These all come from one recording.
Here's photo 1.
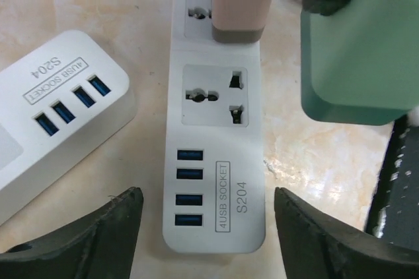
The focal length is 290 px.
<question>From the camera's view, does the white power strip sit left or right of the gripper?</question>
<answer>left</answer>
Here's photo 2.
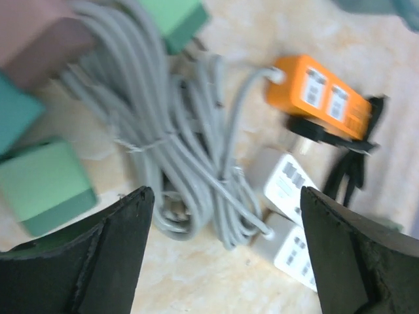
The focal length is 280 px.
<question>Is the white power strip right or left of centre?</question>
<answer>right</answer>
